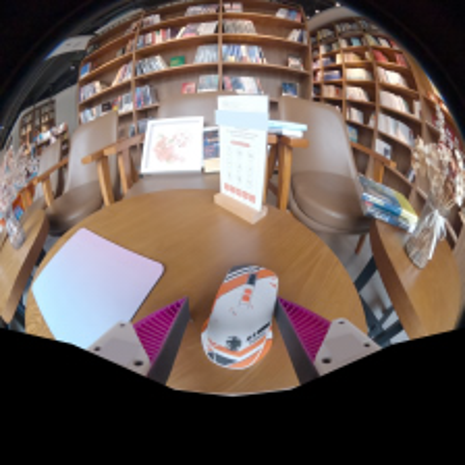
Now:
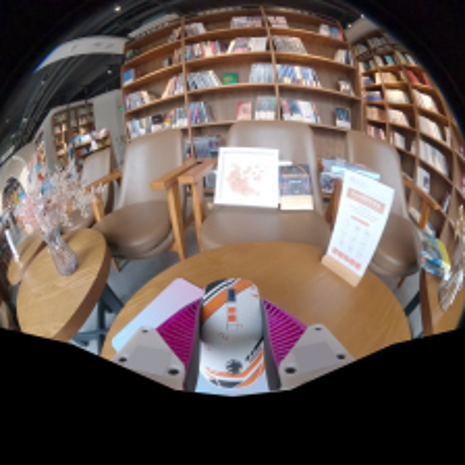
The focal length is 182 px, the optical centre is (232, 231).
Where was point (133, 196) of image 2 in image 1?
[77, 179]
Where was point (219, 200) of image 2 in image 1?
[145, 169]
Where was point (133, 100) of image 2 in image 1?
[87, 91]
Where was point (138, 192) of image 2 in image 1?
[81, 174]
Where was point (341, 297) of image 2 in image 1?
[230, 233]
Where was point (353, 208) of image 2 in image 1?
[231, 132]
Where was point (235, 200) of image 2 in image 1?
[160, 168]
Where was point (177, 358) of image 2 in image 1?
on the gripper
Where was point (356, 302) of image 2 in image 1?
[251, 238]
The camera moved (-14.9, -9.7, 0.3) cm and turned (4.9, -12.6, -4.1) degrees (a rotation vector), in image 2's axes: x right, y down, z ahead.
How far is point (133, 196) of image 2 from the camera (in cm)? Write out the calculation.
In image 1: (77, 179)
Lens distortion: too large to triangulate
Estimated depth ≈ 98.9 cm
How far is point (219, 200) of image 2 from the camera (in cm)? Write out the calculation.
In image 1: (145, 169)
Lens distortion: too large to triangulate
Estimated depth ≈ 82.6 cm
